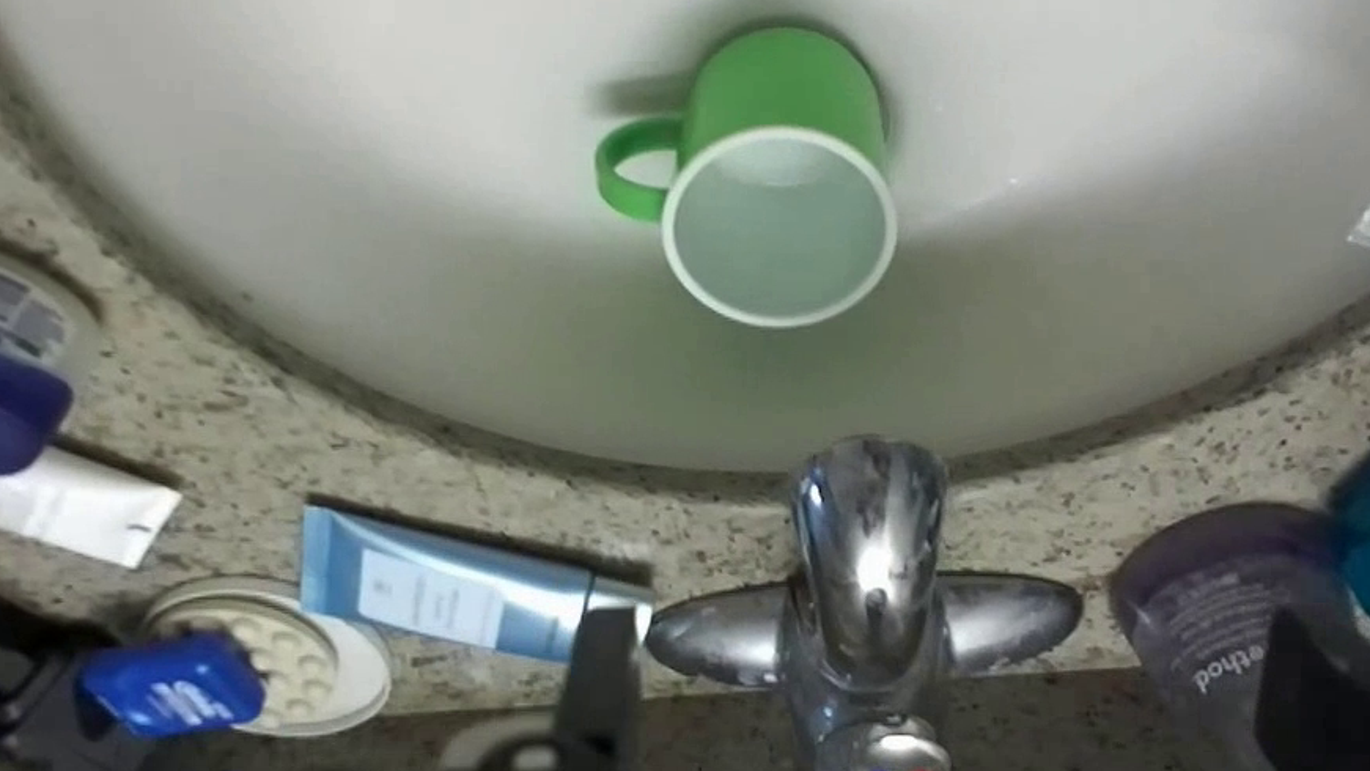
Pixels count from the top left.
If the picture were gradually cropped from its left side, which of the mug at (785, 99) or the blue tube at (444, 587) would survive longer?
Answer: The mug.
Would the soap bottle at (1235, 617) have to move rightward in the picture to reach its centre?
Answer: No.
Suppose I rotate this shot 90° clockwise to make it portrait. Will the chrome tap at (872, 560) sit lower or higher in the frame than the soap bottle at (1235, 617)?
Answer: Higher.
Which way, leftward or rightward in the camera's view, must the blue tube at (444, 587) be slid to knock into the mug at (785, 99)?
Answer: Rightward.
